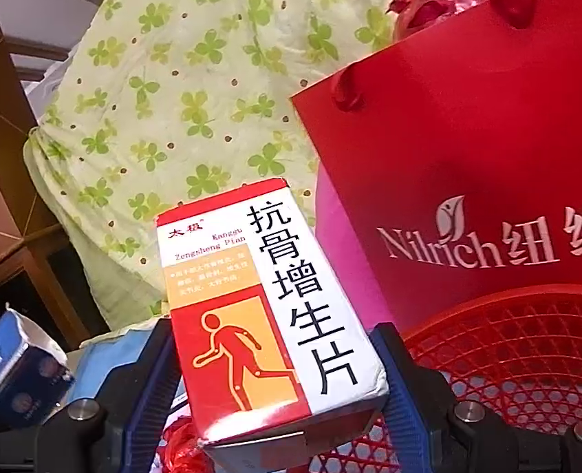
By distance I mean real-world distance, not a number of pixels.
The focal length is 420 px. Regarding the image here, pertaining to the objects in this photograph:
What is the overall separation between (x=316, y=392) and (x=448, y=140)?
0.680ft

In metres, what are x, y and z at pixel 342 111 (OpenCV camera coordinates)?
(0.040, -0.095, 0.313)

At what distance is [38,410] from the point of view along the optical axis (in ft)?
0.560

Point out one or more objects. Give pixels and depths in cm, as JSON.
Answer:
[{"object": "red wrapper", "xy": [189, 467], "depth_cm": 39.8}, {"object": "basket", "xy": [574, 350], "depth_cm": 23.6}]

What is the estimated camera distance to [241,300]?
11.3cm

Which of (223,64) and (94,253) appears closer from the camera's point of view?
(223,64)

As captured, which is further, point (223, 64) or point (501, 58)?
point (223, 64)

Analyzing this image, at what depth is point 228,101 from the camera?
3.791 feet

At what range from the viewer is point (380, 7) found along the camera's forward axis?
0.589 m

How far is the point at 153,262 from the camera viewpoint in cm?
114.0

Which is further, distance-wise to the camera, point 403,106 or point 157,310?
point 157,310

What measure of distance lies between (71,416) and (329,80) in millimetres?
293

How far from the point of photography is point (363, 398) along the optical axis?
0.310 feet

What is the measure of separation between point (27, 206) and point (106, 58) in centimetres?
55.8

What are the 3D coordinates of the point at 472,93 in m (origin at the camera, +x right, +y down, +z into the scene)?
(0.108, -0.083, 0.225)

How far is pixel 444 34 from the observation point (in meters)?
0.213

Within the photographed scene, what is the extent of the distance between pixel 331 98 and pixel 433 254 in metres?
0.148

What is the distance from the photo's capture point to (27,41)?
308.2 cm
